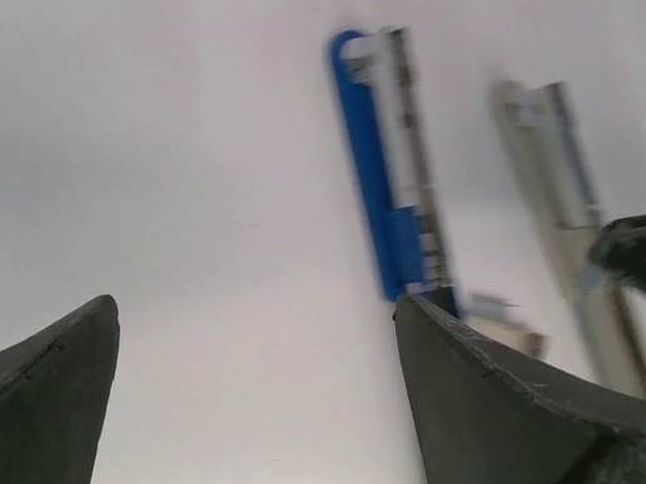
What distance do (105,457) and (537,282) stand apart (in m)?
0.285

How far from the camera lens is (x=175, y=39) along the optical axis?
0.821 ft

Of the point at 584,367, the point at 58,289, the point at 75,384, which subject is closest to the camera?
the point at 75,384

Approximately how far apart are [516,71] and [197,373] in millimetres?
308

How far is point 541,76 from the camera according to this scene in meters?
0.411

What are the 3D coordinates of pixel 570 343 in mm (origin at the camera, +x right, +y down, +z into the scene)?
(162, 67, 375)

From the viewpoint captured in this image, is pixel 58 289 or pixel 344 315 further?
pixel 344 315

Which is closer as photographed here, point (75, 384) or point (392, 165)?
point (75, 384)

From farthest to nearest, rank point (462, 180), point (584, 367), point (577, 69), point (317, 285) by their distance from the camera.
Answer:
point (577, 69)
point (584, 367)
point (462, 180)
point (317, 285)

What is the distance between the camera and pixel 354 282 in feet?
0.936

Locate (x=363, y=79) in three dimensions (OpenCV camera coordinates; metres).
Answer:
(0.021, -0.088, 0.295)

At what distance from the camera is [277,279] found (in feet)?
0.852

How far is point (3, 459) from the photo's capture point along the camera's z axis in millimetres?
78

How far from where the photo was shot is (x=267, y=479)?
0.240 metres

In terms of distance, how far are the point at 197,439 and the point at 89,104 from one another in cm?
15.1

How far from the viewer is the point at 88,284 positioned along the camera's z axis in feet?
0.688

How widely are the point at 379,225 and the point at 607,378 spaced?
0.203 meters

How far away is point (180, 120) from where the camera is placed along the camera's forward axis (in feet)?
0.803

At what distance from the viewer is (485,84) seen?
14.70 inches

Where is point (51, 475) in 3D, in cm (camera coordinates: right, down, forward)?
(-5.1, 4.4, 9.5)

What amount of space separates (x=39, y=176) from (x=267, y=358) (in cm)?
12.7

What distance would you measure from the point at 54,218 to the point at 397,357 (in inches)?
7.25

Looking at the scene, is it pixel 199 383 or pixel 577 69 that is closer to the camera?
pixel 199 383
